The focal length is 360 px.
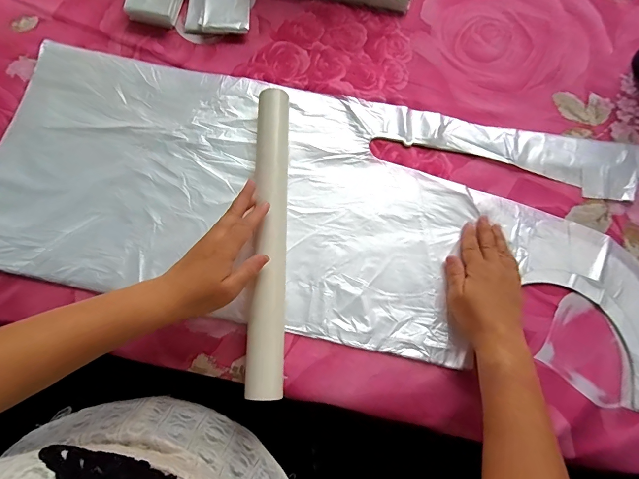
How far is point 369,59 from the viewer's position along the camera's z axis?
51.6 cm

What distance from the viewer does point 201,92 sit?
47.1 centimetres

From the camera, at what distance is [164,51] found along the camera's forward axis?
50.2cm

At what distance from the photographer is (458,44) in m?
0.53

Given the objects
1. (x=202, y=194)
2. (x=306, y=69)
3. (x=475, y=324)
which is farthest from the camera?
(x=306, y=69)

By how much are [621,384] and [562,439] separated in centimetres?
9.3

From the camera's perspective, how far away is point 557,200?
0.47 meters

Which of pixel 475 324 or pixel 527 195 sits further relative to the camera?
pixel 527 195

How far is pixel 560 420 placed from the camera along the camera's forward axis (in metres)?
0.39

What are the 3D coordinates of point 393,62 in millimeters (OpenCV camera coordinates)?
(103, -251, 518)

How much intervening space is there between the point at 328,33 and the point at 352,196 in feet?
0.84

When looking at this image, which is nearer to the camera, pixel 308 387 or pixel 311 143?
pixel 308 387

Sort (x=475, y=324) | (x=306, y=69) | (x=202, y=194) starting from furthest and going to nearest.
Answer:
1. (x=306, y=69)
2. (x=202, y=194)
3. (x=475, y=324)

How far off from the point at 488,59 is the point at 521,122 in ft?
0.35

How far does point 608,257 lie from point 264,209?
1.366 ft

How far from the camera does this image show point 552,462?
287 mm

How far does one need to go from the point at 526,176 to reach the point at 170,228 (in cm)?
45.6

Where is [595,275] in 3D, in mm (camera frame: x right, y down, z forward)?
(326, 43, 435)

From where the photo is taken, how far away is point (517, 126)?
1.626ft

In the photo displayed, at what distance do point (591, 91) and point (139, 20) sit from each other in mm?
638

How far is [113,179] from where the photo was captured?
0.45m

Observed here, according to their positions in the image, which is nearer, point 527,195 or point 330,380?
point 330,380

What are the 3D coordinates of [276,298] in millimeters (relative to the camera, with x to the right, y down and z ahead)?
(-48, 65, 389)
